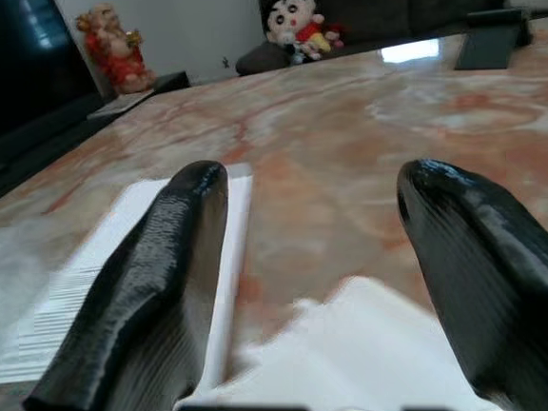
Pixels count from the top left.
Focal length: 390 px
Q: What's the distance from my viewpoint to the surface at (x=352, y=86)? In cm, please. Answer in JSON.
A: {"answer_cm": 58.5}
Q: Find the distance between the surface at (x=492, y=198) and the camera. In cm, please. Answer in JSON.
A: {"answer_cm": 7.0}
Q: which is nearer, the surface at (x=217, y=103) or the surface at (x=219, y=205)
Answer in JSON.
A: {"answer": "surface at (x=219, y=205)"}
